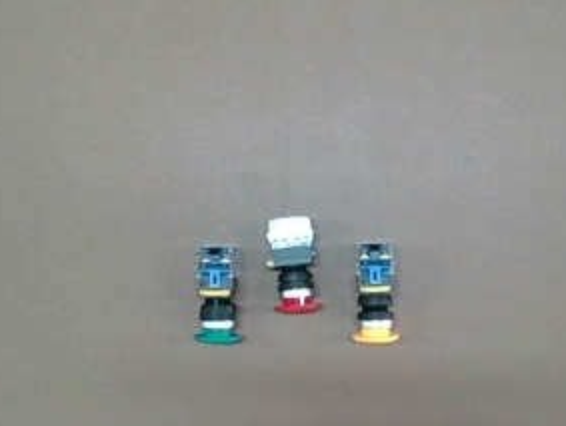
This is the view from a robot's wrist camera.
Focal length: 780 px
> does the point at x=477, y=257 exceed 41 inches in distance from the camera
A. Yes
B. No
B
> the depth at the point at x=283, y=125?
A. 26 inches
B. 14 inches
A
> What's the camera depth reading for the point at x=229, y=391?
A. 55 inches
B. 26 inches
B
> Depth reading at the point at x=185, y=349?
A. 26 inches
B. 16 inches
A
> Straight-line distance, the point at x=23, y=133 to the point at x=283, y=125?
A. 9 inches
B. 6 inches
A
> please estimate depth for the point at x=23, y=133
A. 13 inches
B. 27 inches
B
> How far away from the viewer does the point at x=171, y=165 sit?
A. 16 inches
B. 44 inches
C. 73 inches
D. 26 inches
D
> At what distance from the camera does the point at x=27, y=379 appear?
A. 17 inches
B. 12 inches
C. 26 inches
C
